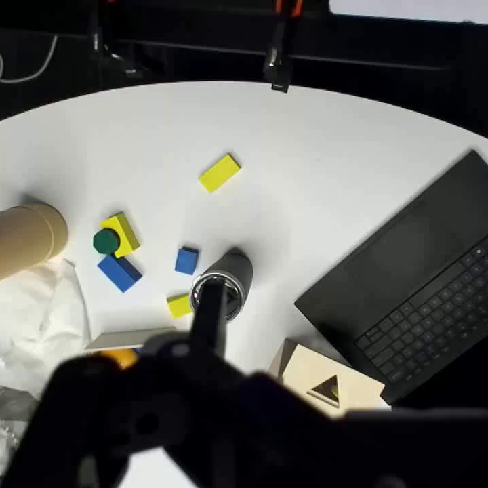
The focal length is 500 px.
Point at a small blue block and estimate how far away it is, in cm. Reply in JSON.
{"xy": [186, 260], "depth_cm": 77.1}
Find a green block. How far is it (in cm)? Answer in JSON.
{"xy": [105, 240], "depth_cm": 76.0}
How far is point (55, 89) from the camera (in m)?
1.416
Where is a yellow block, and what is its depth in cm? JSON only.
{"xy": [219, 174], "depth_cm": 74.0}
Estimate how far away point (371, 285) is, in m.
0.756
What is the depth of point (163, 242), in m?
0.780
